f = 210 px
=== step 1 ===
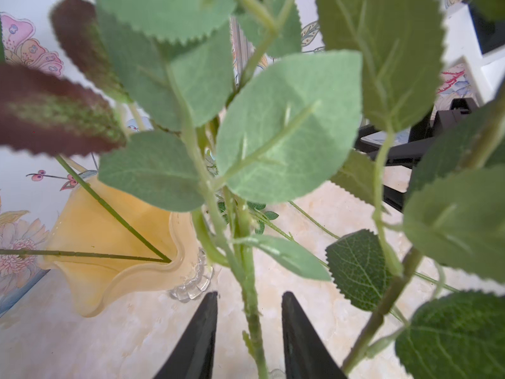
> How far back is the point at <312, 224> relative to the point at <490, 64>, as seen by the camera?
302 millimeters.
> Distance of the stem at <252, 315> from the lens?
94 millimeters.
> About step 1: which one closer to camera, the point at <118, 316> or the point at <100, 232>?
The point at <100, 232>.
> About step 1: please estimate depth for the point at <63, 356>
341 millimeters.
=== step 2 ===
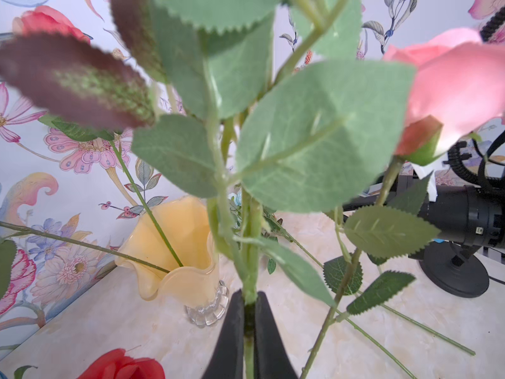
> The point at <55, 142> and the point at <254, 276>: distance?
431 millimeters.
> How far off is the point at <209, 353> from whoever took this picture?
389 millimeters.
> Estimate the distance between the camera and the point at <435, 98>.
96 millimeters.
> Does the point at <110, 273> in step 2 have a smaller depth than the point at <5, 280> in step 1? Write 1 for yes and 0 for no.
0
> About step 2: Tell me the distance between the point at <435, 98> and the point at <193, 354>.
472 millimeters.
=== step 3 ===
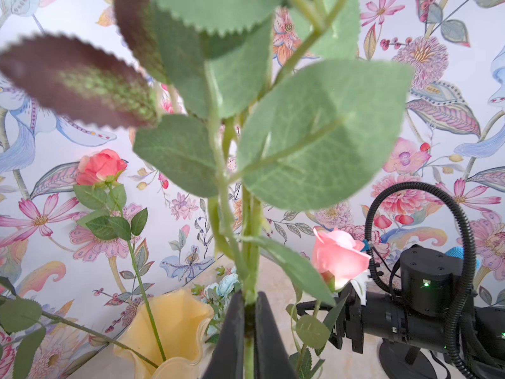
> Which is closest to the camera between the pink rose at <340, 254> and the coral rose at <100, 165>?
The pink rose.
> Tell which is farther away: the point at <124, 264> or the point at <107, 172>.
The point at <124, 264>.
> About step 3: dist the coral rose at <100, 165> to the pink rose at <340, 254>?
421 millimeters.
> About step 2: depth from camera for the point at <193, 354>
390 millimeters.
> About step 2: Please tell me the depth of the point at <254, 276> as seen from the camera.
85 millimeters.
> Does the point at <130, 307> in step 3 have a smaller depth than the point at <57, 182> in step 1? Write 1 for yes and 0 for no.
0
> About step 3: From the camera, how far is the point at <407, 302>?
292 millimeters.
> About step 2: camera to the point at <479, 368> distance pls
351 millimeters.
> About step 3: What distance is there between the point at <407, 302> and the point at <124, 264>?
576 millimeters.
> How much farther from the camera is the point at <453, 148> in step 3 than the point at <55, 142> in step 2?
128 millimeters.
